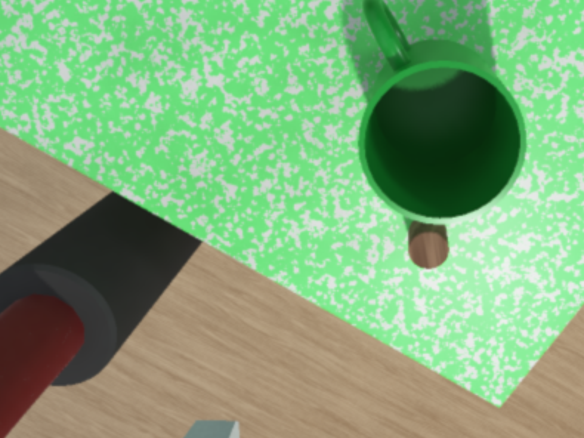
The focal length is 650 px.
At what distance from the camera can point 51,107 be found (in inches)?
16.78

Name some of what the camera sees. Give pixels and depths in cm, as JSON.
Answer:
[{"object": "cylinder", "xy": [428, 244], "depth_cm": 38.4}, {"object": "mug", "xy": [436, 127], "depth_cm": 38.3}]

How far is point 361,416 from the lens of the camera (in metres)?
1.290

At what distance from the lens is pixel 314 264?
43.4cm

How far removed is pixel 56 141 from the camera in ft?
1.423

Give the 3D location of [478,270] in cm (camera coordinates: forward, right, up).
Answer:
(41.6, 12.2, -3.4)

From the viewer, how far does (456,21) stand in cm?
36.3

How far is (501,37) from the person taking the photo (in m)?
0.361

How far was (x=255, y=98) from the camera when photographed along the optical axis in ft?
1.316

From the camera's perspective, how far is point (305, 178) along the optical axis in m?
0.414
